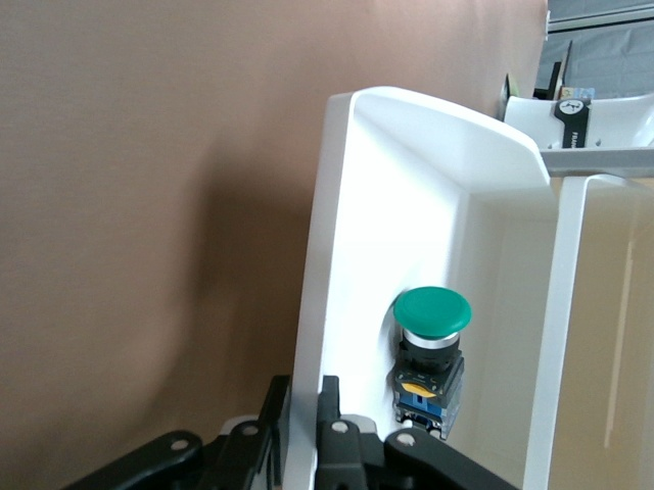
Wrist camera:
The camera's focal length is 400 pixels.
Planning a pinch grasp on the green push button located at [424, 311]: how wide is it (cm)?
4.1
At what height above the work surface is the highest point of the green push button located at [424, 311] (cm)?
10.8
